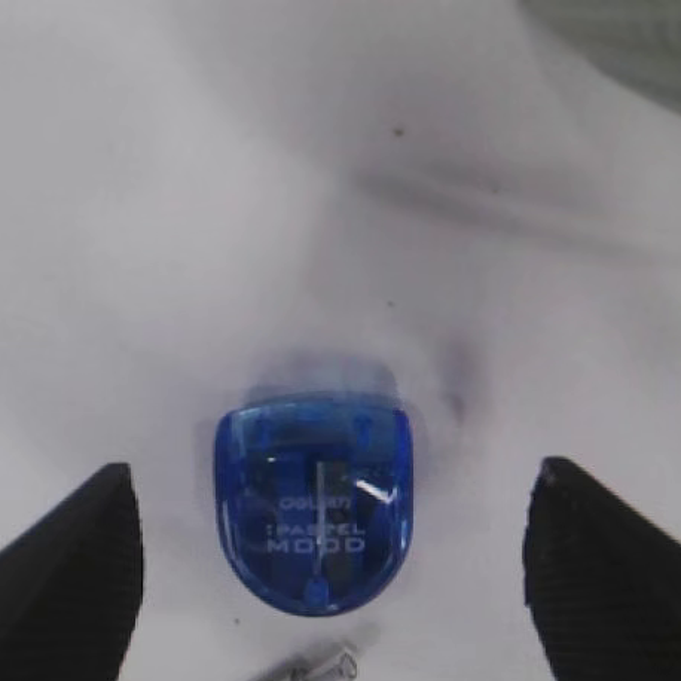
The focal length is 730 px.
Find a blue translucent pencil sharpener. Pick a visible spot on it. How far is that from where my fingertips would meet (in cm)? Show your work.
Where the fingertips would meet: pixel (329, 482), depth ≈ 12.1 cm
Blue translucent pencil sharpener: pixel (311, 469), depth ≈ 13.0 cm
Ahead = object depth − fingertip depth = 13.0 − 12.1 = 0.9 cm
Right of the fingertips ≈ -0.3 cm
Down from the fingertips ≈ -0.1 cm
Total distance = √(ahead² + right² + down²) = √(0.9² + (-0.3)² + (-0.1)²) = 1.0 cm
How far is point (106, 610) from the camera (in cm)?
10.2
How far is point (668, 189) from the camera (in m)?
0.130
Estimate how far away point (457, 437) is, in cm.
14.6
